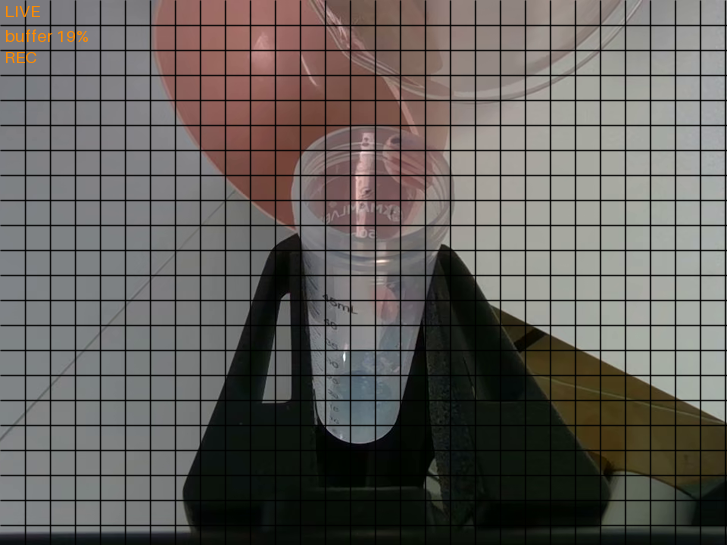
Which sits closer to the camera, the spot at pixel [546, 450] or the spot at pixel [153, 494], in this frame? The spot at pixel [546, 450].
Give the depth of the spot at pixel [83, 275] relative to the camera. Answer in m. 0.328 metres.
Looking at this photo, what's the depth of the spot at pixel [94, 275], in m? 0.336 metres.
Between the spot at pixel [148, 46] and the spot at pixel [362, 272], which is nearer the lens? The spot at pixel [362, 272].
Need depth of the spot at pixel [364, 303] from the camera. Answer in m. 0.112 metres.
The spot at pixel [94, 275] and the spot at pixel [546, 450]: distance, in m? 0.345 metres.
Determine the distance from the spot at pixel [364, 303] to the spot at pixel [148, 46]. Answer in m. 0.273 metres.
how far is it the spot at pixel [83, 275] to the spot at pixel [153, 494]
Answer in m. 0.269 metres.
